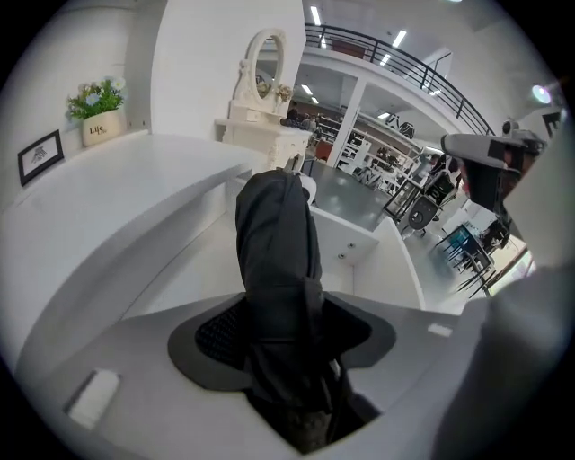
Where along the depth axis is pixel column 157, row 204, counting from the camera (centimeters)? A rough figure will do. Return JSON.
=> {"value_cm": 8}
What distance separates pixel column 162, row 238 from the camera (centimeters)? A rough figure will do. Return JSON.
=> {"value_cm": 14}
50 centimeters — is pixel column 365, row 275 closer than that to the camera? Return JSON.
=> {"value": true}
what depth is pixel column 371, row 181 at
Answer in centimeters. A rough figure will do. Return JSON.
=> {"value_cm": 309}
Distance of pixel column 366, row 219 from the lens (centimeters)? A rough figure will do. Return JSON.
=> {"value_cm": 186}
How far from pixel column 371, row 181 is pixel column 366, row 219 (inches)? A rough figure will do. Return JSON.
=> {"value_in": 77}
